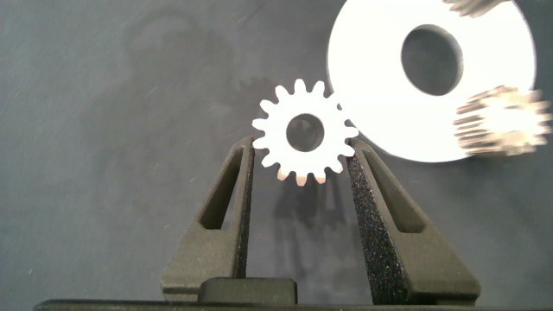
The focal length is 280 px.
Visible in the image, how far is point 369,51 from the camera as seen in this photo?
189mm

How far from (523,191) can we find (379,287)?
0.19m

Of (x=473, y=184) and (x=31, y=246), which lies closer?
(x=31, y=246)

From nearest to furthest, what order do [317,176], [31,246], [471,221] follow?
[317,176] → [31,246] → [471,221]

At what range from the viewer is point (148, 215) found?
18.1 cm

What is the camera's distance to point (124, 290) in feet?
0.58

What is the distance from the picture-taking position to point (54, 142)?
18.0cm

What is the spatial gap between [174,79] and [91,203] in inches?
3.82

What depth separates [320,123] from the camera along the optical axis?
0.363ft

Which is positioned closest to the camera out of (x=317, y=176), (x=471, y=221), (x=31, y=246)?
(x=317, y=176)

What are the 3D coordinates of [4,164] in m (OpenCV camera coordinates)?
(-0.173, 0.006, 0.178)

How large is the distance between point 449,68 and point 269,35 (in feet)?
0.42

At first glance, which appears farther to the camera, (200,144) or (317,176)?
(200,144)

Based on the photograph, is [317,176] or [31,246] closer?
[317,176]

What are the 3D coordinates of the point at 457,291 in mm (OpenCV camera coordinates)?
(41, 31, 63)

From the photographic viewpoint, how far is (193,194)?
0.18 metres

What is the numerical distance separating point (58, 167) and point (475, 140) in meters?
0.27

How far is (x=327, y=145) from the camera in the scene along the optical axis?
4.21 inches

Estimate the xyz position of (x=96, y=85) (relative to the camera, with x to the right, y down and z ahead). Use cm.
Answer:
(-11.9, -4.6, 18.3)

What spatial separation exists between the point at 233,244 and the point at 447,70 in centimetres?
19.9

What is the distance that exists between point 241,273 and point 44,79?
0.20 metres

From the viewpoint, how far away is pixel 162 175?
183mm

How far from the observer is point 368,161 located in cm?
10.5
